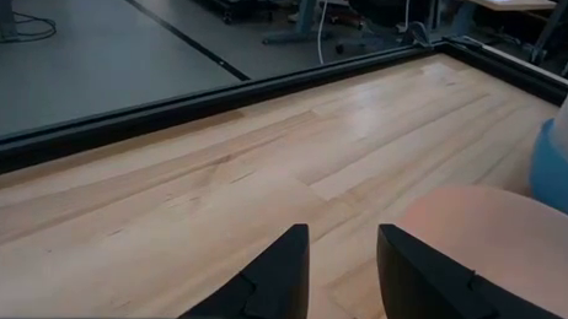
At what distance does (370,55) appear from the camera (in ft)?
1.97

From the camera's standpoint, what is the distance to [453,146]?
1.454 feet

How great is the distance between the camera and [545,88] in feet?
2.08

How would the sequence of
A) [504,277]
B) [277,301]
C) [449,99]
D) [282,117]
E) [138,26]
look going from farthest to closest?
[138,26] > [449,99] > [282,117] > [504,277] > [277,301]

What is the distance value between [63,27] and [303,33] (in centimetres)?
155.1

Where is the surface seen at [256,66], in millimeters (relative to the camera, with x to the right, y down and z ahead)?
(-165, -568, 2493)

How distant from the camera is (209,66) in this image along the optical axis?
237.4cm

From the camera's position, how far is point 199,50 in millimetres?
2518

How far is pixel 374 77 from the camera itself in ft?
1.84

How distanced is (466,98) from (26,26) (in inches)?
100.63

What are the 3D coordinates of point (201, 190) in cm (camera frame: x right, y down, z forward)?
(-6.3, 2.4, 30.8)

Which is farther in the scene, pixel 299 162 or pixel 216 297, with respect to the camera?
pixel 299 162

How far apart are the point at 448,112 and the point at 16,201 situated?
0.47 metres

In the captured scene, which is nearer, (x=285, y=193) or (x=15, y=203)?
(x=15, y=203)

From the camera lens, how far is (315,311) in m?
0.24

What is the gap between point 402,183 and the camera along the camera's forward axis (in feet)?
1.20

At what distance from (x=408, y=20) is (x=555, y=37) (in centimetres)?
160.5

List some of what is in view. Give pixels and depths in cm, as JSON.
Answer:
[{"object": "salmon-pink bowl", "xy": [518, 258], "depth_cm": 28.7}]
